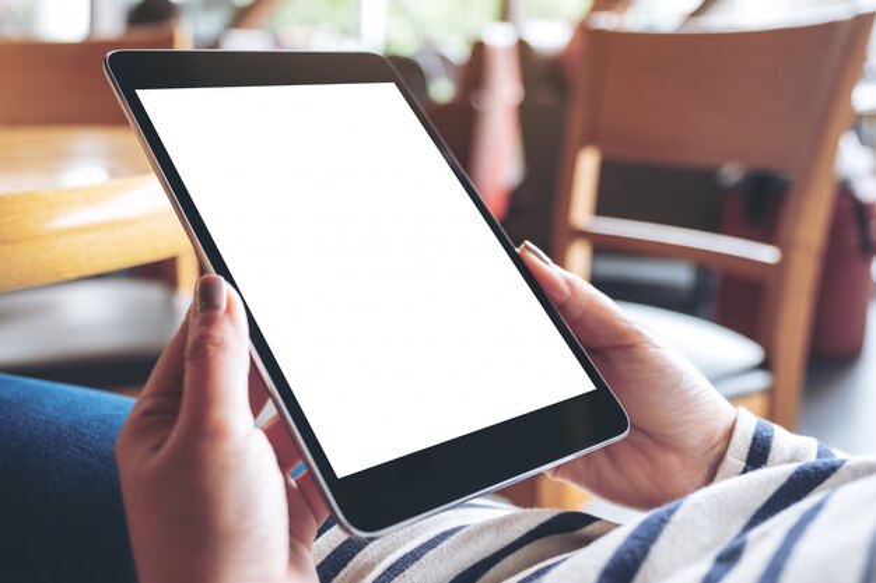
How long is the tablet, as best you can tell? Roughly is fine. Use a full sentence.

Measured along its longest side, the tablet is about 18 centimeters.

